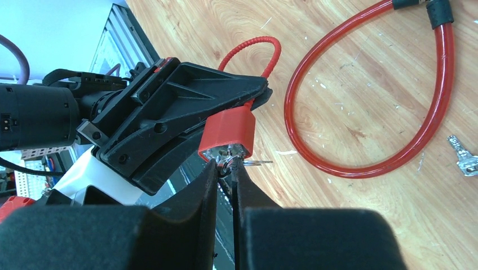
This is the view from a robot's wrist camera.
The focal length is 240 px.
The horizontal offset in the image from the tool tip to the tiny silver key seen at <467, 163> is 229mm right.
From where the picture was taken, the tiny silver key seen at <467, 163> is about 233mm away.
